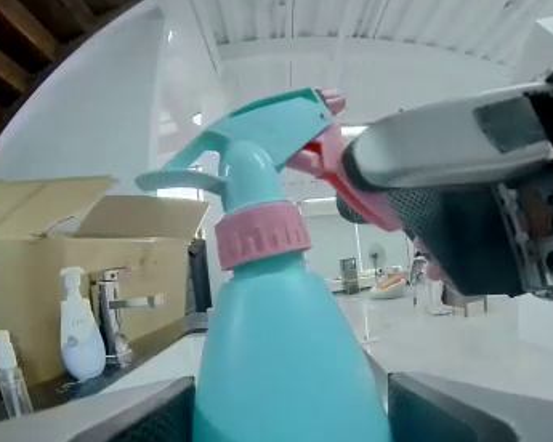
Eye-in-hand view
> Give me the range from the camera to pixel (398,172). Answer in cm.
8.3 centimeters.
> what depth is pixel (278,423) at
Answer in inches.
2.5 inches.
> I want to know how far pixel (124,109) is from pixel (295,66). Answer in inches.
67.4 inches.
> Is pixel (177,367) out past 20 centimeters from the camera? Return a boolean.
True
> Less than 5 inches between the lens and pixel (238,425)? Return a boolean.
True
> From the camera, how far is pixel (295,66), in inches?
88.0 inches.
